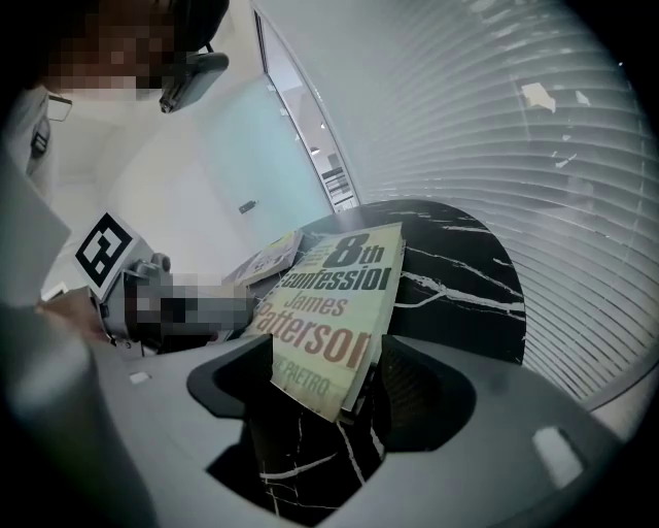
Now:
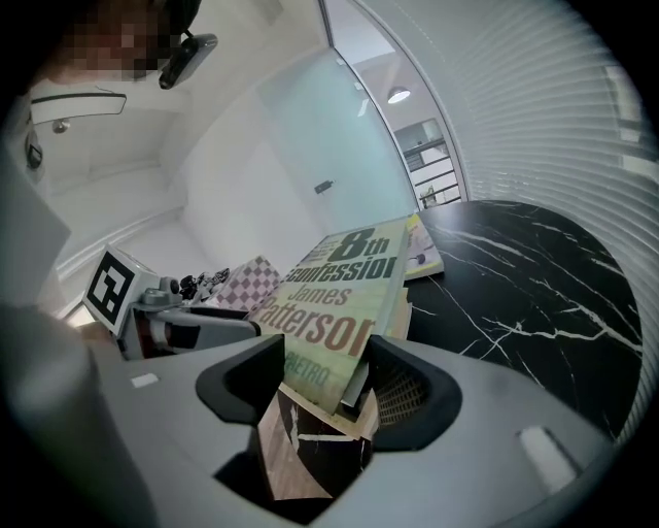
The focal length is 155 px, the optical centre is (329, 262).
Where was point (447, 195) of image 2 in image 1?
hidden
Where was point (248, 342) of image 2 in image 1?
on the gripper
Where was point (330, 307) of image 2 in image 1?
moved
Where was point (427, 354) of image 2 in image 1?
on the gripper
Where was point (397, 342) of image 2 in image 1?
on the gripper
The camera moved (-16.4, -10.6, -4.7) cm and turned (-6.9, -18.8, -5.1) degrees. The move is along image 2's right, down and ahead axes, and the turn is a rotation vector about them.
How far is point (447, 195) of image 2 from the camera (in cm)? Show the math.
Match in image 1: hidden, so can't triangulate
Depth ≈ 178.6 cm
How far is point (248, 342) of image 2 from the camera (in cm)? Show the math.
Match in image 1: it moves with the camera, so can't triangulate
Depth ≈ 7.3 cm
